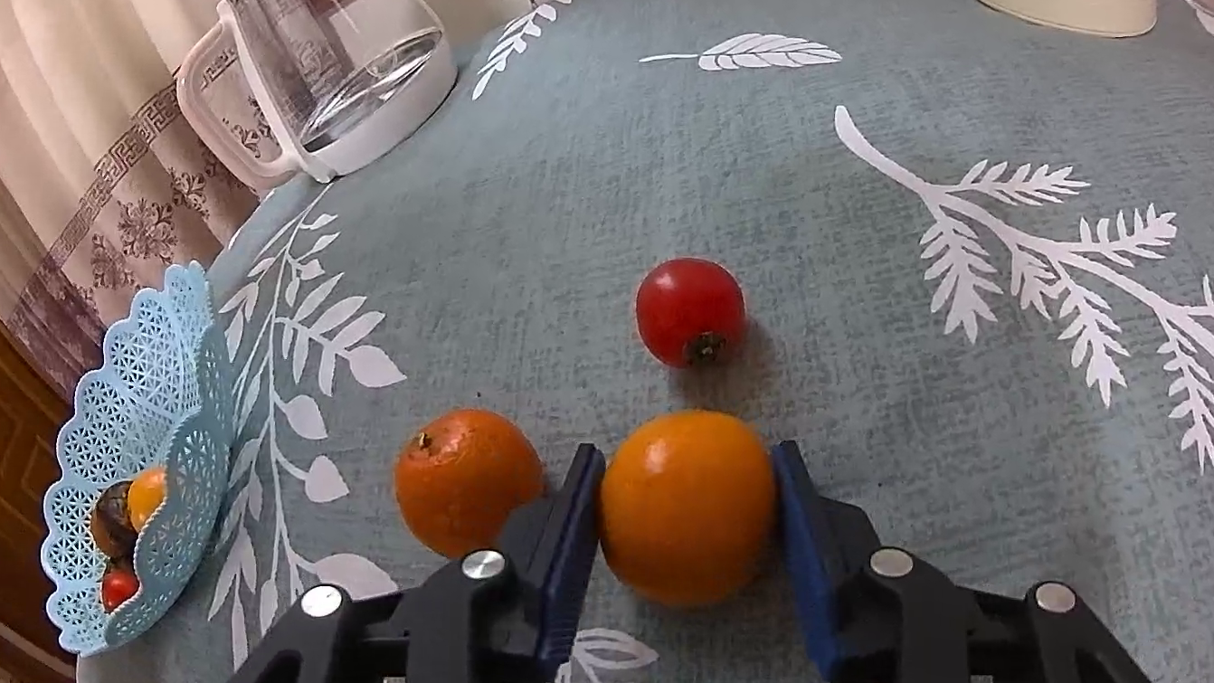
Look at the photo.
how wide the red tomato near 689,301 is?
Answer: ~2.8 centimeters
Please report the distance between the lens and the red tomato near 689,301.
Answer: ~13.9 centimeters
